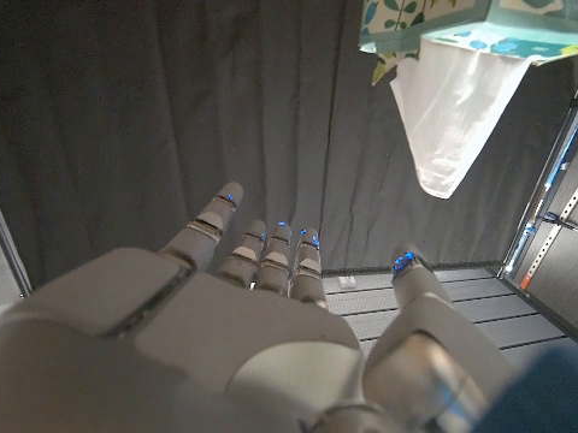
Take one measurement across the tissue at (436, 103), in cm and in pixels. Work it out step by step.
Physical span ≈ 6.1 cm
Edges: (394, 79), (489, 134)
Span in pixels = sqrt((489 - 394)^2 + (134 - 79)^2) = 110 px
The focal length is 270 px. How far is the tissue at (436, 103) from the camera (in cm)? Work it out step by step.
Distance = focal length * physical span / span in pixels = 270 * 6.1 / 110 = 15.0 cm
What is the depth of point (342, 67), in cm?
63.8
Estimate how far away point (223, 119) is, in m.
0.62
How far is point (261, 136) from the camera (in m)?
0.66
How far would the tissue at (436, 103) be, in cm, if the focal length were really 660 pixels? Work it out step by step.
Distance = focal length * physical span / span in pixels = 660 * 6.1 / 110 = 36.6 cm
